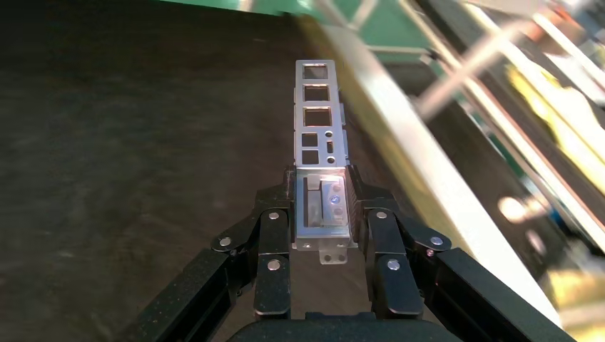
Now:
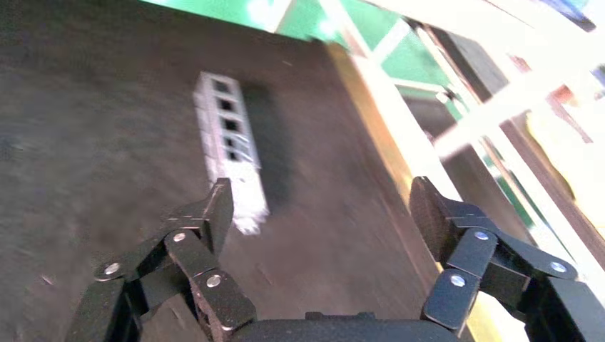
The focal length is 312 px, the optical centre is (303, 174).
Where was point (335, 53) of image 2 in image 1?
[306, 25]
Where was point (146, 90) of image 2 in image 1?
[126, 82]
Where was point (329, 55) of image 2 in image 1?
[300, 27]
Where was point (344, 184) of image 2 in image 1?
hidden
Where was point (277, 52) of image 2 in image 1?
[249, 30]
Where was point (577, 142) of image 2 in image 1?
[556, 87]
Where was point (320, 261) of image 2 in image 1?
hidden
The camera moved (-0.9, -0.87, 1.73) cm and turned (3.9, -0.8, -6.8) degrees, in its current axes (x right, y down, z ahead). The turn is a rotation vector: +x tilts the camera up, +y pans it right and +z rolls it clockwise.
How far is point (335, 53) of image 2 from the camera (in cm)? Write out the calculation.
Match in image 1: (306, 25)
Lens distortion: small
Without the rotation = (306, 25) rotated by (-3.9, 0.8, 6.8) degrees = (326, 52)
Shift in x = 326 - 335 = -9 px, too small to triangulate
Depth by eye ≈ 41.9 cm
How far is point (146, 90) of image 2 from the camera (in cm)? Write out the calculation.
Match in image 1: (126, 82)
Lens distortion: small
Without the rotation = (126, 82) rotated by (-3.9, 0.8, 6.8) degrees = (146, 86)
Shift in y = 86 - 90 = -4 px, too small to triangulate
Depth by eye ≈ 24.4 cm
